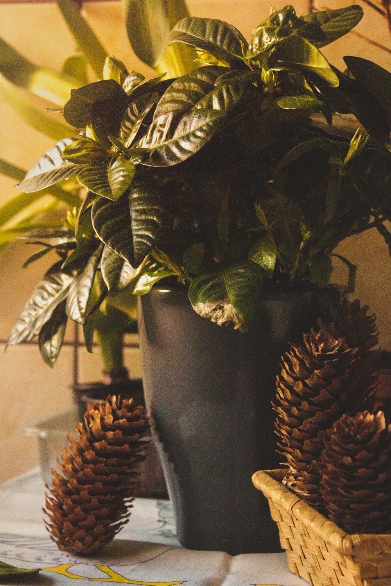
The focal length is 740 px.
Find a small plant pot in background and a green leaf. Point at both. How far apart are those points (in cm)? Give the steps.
Small plant pot in background: pixel (152, 460), depth ≈ 63.9 cm
Green leaf: pixel (198, 92), depth ≈ 44.8 cm
Offset across the image ≈ 27.1 cm
Depth offset = 63.9 − 44.8 = 19.1 cm
Total distance = √(offset across the image² + depth offset²) = √(27.1² + 19.1²) = 33.2 cm
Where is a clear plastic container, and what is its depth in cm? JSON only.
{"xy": [52, 439], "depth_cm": 69.2}
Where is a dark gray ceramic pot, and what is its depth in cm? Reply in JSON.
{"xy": [216, 411], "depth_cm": 49.6}
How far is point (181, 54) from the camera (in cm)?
62.8
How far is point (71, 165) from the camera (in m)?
0.480
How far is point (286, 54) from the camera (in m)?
0.443
